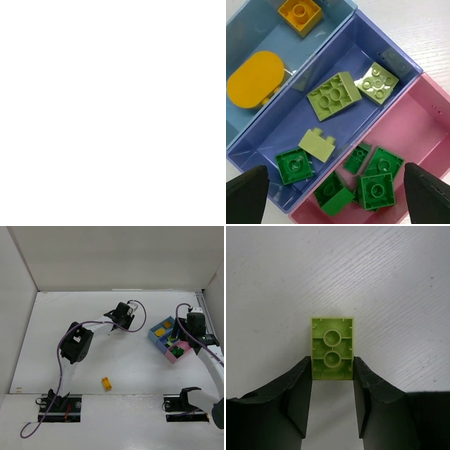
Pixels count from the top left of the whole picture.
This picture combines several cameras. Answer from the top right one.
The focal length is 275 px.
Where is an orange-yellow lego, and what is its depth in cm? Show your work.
Location: (299, 10)
Endpoints: (289, 24), (313, 0)
Size in the image = sqrt((313 - 289)^2 + (24 - 0)^2) = 34 px
Actual size: about 3.3 cm
Distance from the camera = focal length * actual size / size in the image = 275 * 3.3 / 34 = 26.7 cm
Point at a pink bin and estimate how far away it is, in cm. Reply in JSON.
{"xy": [428, 125], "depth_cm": 29.5}
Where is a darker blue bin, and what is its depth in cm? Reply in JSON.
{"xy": [361, 46], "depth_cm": 28.4}
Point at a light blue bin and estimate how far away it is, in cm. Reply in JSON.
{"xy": [261, 35], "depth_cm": 28.3}
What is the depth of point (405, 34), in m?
0.296
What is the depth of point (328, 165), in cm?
23.9
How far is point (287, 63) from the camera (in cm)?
29.6
